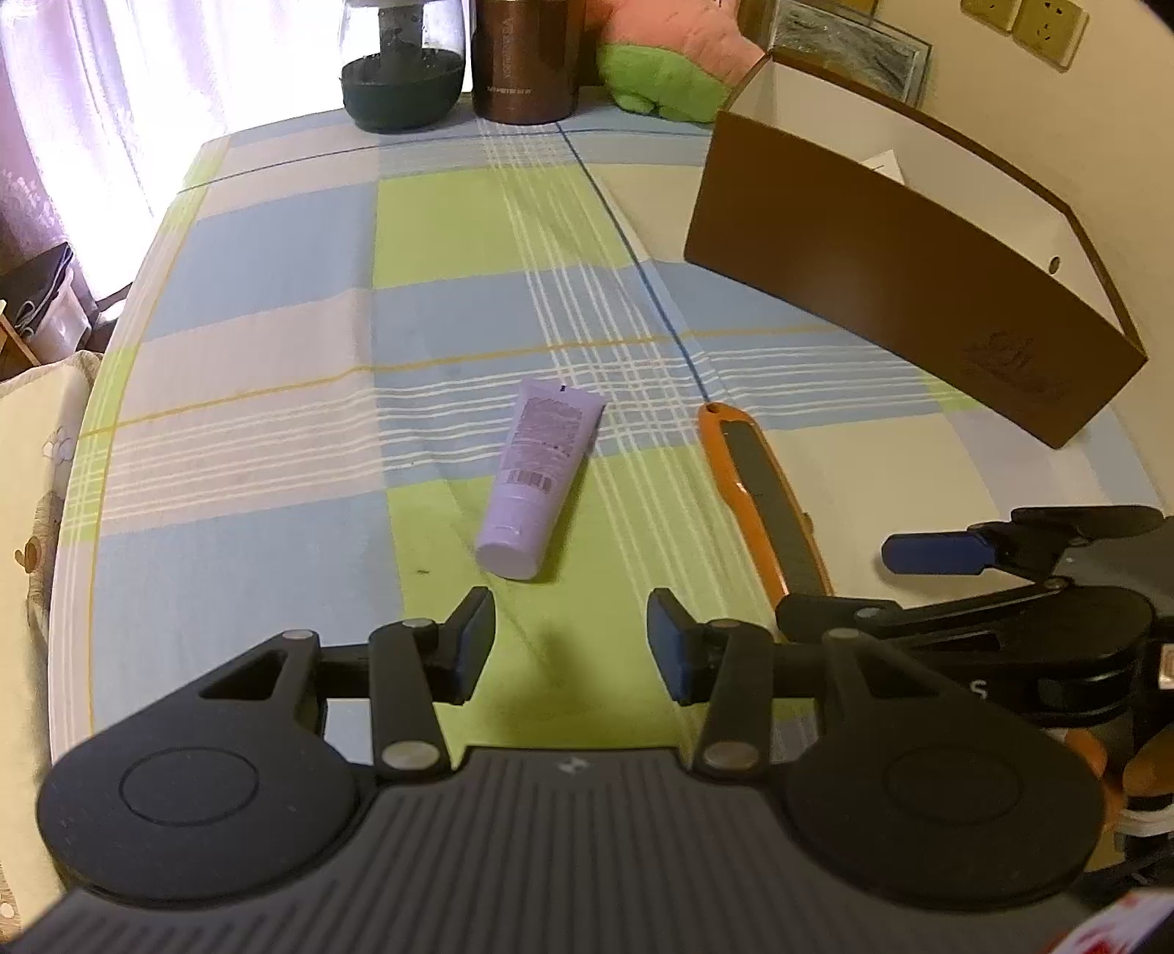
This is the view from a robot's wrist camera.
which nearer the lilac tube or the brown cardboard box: the lilac tube
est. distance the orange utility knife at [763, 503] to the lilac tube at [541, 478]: 0.105 m
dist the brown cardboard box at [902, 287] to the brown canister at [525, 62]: 0.385 m
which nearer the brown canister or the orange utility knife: the orange utility knife
